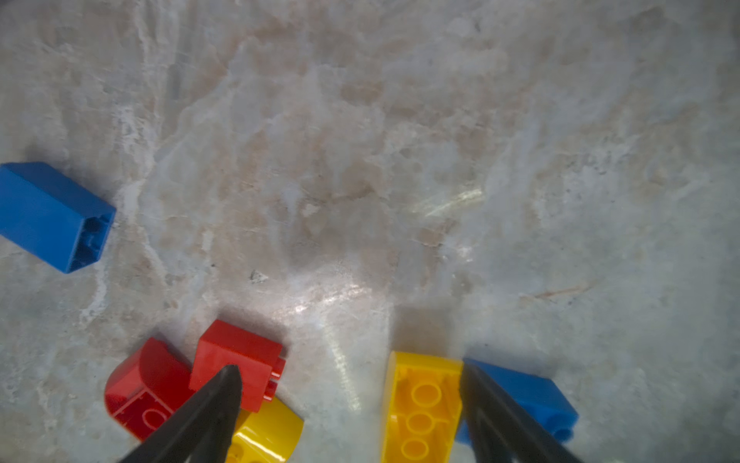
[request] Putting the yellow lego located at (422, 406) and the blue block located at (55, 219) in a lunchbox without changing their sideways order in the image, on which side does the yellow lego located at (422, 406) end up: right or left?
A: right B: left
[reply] A
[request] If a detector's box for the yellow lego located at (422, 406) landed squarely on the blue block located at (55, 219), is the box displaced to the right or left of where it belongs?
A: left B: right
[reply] A
